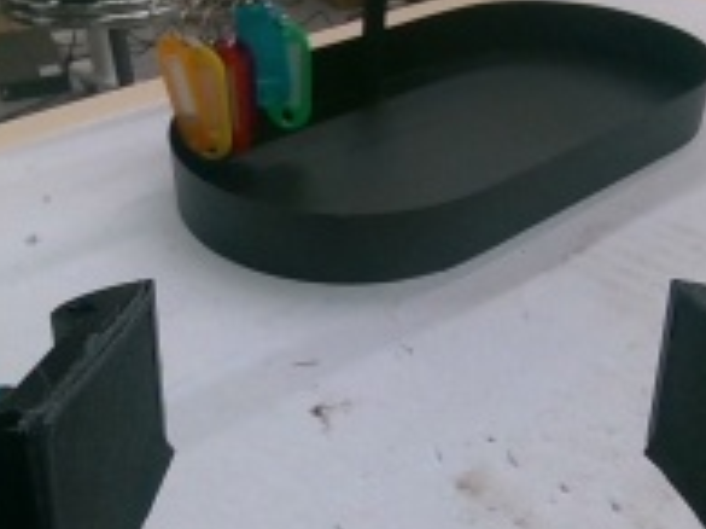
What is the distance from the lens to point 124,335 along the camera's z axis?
0.293 ft

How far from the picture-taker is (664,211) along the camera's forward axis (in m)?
0.337

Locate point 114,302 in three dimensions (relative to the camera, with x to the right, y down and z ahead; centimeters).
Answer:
(-2.9, 0.5, 9.6)

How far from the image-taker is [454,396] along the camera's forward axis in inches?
9.41

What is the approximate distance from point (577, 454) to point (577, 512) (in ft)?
0.069

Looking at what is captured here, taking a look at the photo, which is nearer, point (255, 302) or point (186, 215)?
point (255, 302)

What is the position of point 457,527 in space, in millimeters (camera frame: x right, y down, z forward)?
(27, 68, 198)

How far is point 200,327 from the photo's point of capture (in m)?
0.266

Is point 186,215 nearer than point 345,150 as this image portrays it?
Yes

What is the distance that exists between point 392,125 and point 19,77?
181.8 centimetres

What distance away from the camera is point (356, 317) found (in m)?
0.273

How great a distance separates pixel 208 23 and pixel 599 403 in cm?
21.4

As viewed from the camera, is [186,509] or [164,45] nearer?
[186,509]

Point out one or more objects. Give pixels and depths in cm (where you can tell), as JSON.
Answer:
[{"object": "tags", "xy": [233, 77], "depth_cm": 33.5}, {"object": "tray", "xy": [515, 164]}]

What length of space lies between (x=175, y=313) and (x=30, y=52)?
2.032 meters

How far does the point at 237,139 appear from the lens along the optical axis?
35.4 cm

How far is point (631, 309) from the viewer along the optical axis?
0.910ft

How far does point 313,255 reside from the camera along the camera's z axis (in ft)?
0.928
